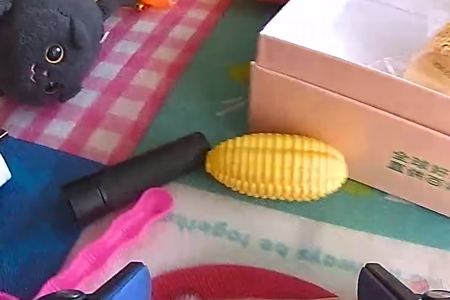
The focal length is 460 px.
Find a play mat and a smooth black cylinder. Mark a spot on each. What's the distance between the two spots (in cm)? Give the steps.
Play mat: pixel (307, 233), depth ≈ 21.5 cm
Smooth black cylinder: pixel (138, 174), depth ≈ 21.2 cm
Offset in the image plane ≈ 8.4 cm
Depth offset = 21.5 − 21.2 = 0.3 cm
Total distance = √(offset in the image plane² + depth offset²) = √(8.4² + 0.3²) = 8.4 cm
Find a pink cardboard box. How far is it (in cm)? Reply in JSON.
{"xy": [442, 147], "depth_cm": 19.3}
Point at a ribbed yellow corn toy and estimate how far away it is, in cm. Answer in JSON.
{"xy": [277, 167], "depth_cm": 20.9}
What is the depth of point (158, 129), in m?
0.257
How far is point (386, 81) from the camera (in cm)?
18.8
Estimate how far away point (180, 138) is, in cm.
23.0
